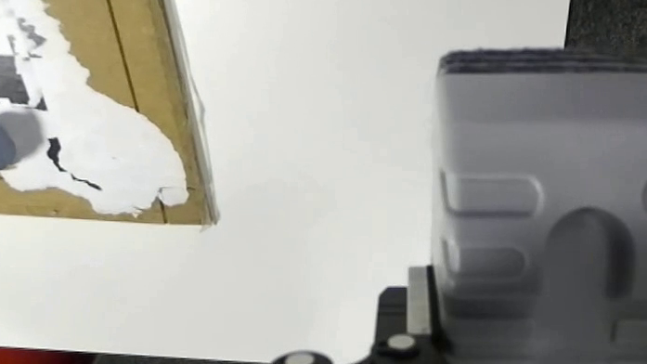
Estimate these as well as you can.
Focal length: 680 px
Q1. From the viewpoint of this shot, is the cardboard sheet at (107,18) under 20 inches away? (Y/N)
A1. Y

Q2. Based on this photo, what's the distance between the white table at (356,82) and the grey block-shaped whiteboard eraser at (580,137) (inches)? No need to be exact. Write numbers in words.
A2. nine inches

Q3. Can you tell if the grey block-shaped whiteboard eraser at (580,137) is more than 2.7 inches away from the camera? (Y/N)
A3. Y

